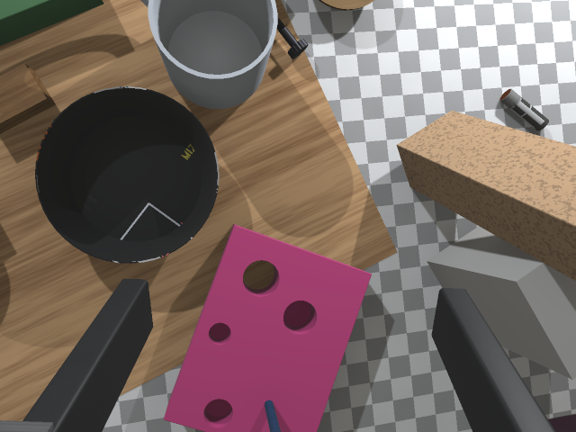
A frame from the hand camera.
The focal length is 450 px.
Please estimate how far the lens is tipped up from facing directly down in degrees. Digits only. 8
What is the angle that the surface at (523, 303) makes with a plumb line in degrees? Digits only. 1
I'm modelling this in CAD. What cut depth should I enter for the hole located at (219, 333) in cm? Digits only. 1.7
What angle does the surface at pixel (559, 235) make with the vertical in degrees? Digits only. 0
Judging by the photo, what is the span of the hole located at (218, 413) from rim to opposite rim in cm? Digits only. 2.4
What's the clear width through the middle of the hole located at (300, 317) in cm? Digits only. 2.9
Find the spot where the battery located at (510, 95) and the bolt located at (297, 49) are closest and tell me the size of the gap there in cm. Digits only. 19.7
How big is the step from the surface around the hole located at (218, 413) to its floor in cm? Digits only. 1.9
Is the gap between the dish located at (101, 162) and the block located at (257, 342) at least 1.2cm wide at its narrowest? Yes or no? yes
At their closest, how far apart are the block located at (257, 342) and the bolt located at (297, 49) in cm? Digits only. 15.9
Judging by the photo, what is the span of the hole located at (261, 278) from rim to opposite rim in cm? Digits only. 3.1
